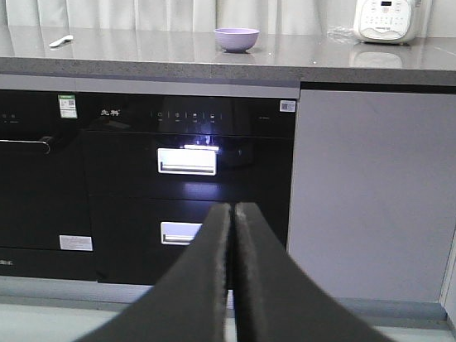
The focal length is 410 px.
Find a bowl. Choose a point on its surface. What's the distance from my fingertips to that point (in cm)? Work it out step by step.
Where the fingertips would meet: at (234, 235), depth: about 12.0 cm
Bowl: at (233, 40), depth: about 113.7 cm
Ahead = object depth - fingertip depth = 113.7 - 12.0 = 101.7 cm
Right of the fingertips: about -0.2 cm
Down from the fingertips: about -28.5 cm
Distance = sqrt(ahead^2 + right^2 + down^2) = sqrt(101.7^2 + (-0.2)^2 + (-28.5)^2) = 105.6 cm
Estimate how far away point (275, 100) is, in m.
1.063
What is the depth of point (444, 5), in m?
1.518
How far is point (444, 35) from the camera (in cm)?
155.5
